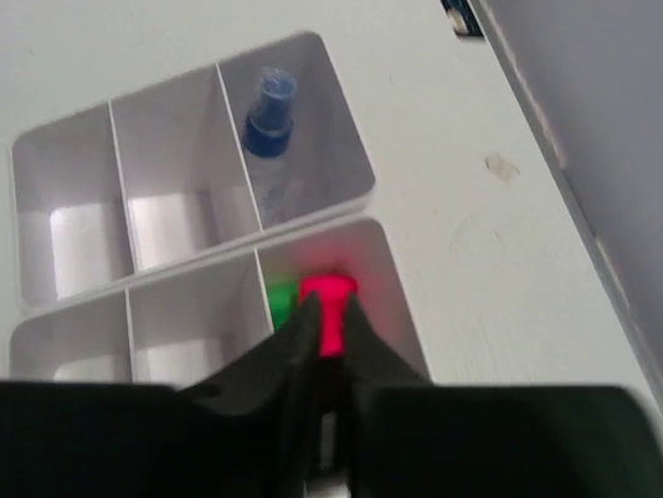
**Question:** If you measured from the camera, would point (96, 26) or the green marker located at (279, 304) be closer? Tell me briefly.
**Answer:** Should be the green marker located at (279, 304).

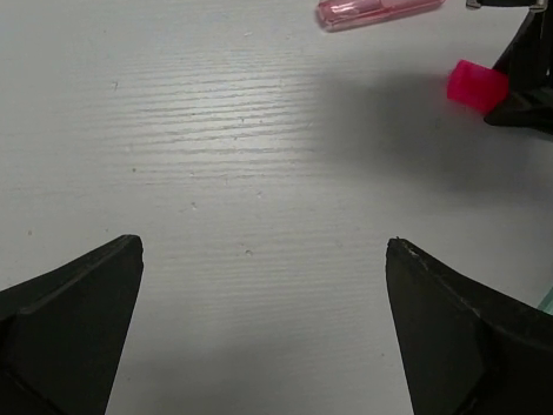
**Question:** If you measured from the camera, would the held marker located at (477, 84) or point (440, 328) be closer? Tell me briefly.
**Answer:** Should be point (440, 328).

